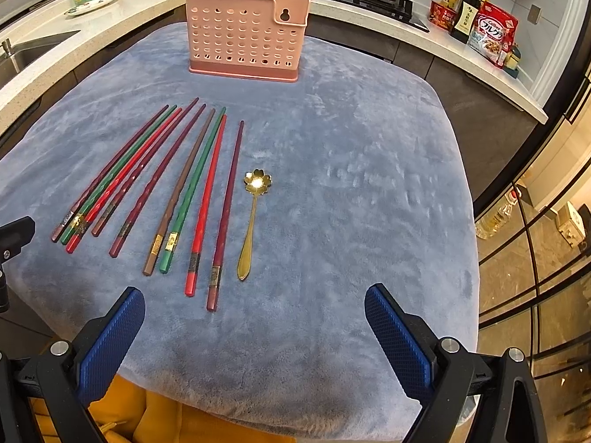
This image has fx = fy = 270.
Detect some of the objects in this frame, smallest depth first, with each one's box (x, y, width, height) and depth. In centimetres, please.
- red chopstick: [206, 121, 39, 191]; 22.0 cm
- red chopstick: [184, 115, 43, 182]; 22.8 cm
- brown chopstick: [143, 108, 73, 168]; 23.0 cm
- green chopstick: [159, 107, 67, 167]; 23.7 cm
- red chopstick: [109, 104, 97, 154]; 23.7 cm
- red chopstick: [66, 108, 117, 145]; 23.9 cm
- green chopstick: [60, 105, 117, 140]; 24.7 cm
- red chopstick: [91, 107, 101, 130]; 27.0 cm
- gold flower spoon: [237, 169, 34, 112]; 29.4 cm

